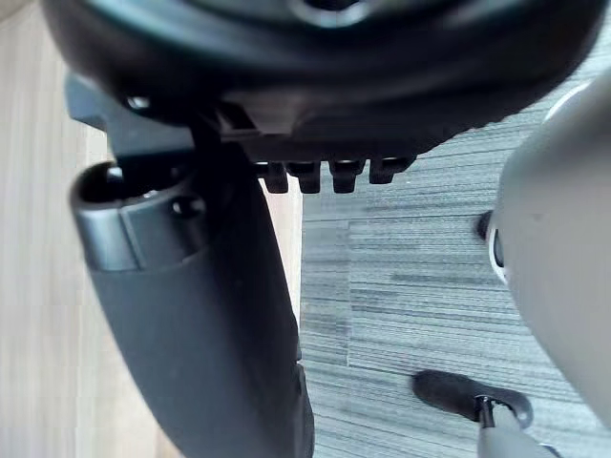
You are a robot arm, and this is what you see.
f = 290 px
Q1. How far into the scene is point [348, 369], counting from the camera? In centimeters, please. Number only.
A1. 61.4

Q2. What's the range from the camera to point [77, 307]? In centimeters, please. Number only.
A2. 24.2

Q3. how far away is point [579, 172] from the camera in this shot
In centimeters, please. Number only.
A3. 15.1

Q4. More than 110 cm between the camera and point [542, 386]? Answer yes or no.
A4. No

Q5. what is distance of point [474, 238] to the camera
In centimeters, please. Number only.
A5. 53.8

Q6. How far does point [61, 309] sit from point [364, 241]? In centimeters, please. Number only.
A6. 49.9

